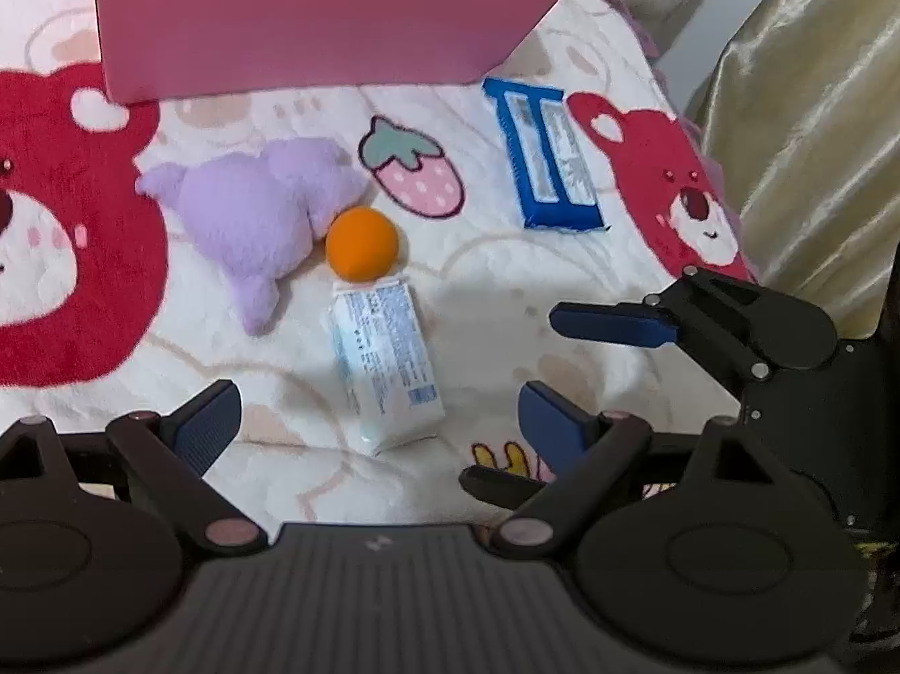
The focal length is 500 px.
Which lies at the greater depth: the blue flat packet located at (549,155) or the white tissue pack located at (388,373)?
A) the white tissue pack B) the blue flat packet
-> B
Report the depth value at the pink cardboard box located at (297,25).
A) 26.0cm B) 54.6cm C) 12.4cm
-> A
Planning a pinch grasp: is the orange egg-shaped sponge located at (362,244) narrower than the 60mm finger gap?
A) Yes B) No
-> A
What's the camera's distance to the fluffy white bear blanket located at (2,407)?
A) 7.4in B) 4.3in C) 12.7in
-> A
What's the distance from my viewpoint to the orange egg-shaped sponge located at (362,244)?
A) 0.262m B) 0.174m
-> A
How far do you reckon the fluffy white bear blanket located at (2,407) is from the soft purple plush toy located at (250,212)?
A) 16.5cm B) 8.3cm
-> A
